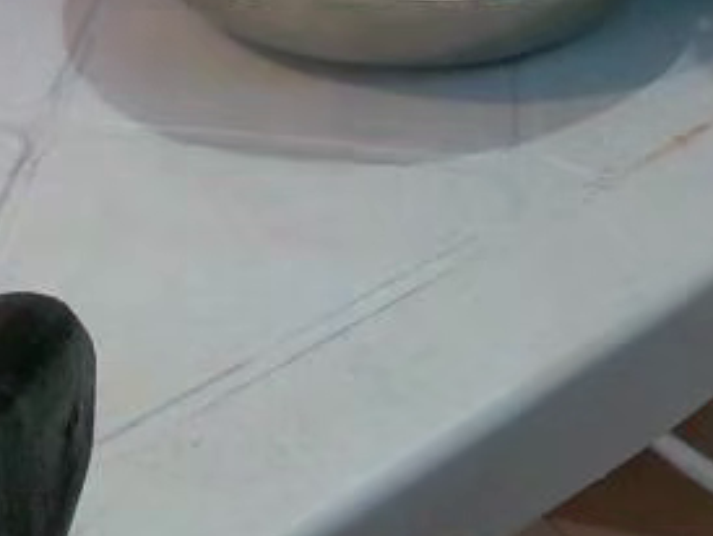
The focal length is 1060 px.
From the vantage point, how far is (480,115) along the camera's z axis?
0.782 ft

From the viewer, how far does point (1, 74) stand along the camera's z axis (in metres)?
0.265

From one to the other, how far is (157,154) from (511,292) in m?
0.087

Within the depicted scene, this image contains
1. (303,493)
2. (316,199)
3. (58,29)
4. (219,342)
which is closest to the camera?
(303,493)

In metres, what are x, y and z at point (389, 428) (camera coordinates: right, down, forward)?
(0.005, 0.027, 0.176)

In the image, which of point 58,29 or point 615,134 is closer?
point 615,134

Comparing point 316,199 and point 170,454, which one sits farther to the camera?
point 316,199

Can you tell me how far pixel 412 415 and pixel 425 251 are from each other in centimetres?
4.1

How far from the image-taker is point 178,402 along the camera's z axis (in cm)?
18.2

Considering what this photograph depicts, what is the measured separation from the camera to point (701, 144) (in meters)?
0.226

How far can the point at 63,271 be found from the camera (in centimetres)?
21.0

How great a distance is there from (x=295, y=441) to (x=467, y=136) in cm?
8.9

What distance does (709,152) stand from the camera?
0.223 metres

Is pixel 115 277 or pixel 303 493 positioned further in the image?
pixel 115 277

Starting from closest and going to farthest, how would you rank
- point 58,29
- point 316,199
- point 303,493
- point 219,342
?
point 303,493 < point 219,342 < point 316,199 < point 58,29

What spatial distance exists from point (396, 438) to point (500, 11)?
0.103 meters

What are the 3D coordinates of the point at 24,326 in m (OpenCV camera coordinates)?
(-0.028, 0.005, 0.089)

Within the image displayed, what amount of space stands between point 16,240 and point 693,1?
0.172m

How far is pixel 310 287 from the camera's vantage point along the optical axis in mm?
202

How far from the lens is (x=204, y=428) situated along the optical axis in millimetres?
178

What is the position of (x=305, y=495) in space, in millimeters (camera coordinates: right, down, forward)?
(-8, 36, 166)

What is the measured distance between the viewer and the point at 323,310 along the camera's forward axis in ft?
0.647
